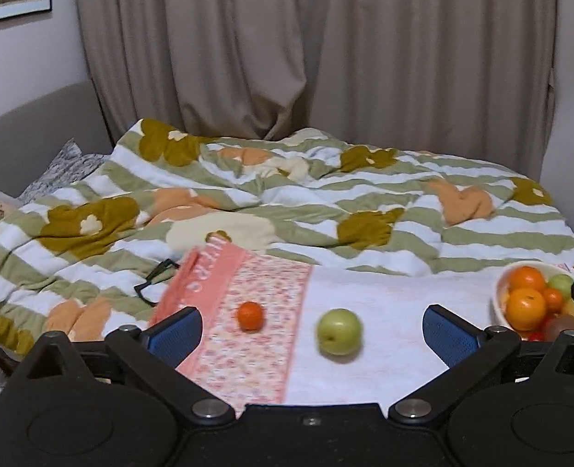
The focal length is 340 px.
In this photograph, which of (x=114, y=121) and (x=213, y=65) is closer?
(x=213, y=65)

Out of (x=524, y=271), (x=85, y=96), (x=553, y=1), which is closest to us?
(x=524, y=271)

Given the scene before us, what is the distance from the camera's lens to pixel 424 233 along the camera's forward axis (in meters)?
0.82

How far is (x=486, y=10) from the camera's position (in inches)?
39.86

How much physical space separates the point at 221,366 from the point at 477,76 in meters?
1.47

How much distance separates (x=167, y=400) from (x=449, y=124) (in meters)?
1.59

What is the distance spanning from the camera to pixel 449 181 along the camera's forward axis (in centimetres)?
111.1

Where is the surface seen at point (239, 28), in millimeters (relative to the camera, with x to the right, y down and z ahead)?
(-201, -809, 1187)

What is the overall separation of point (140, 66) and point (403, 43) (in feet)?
3.85

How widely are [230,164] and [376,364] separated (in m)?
0.90

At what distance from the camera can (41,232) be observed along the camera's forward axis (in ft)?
2.61

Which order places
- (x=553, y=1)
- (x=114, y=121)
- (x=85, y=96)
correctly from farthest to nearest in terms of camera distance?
(x=114, y=121)
(x=85, y=96)
(x=553, y=1)

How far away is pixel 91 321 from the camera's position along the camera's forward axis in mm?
668

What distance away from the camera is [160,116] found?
58.92 inches

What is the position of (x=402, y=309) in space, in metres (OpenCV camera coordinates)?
(0.153, 0.101, 0.433)

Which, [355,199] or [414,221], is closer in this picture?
[414,221]

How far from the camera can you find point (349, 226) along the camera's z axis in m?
0.89

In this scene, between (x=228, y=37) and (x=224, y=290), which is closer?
(x=224, y=290)

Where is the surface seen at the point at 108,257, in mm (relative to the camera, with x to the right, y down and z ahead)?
(-488, 66, 846)

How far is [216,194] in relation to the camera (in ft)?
3.37

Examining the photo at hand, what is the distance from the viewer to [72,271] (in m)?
0.80

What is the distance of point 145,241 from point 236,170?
405 millimetres

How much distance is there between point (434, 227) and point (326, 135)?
746 millimetres
